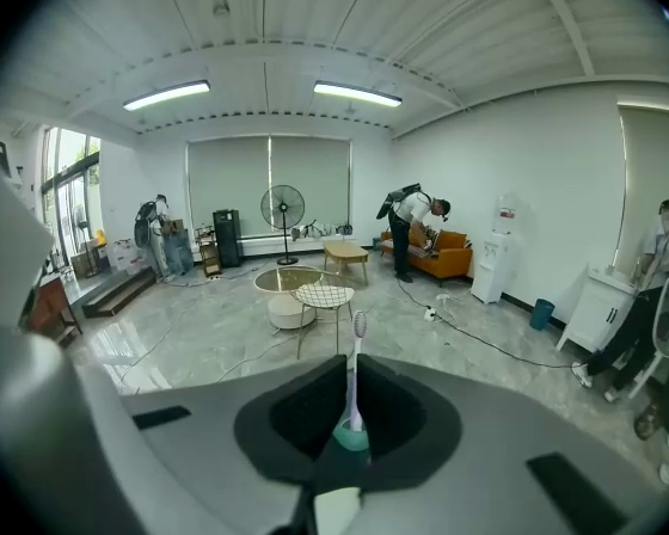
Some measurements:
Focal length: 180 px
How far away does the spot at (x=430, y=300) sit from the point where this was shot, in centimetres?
It's about 192.0 cm away.
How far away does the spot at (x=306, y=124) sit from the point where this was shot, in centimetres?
It's about 305.9 cm away.
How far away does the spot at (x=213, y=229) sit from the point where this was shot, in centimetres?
It's about 312.2 cm away.
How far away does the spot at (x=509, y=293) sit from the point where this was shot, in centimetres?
It's about 166.9 cm away.
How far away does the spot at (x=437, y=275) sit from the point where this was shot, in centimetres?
It's about 219.1 cm away.
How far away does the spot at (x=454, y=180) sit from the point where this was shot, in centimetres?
It's about 231.8 cm away.
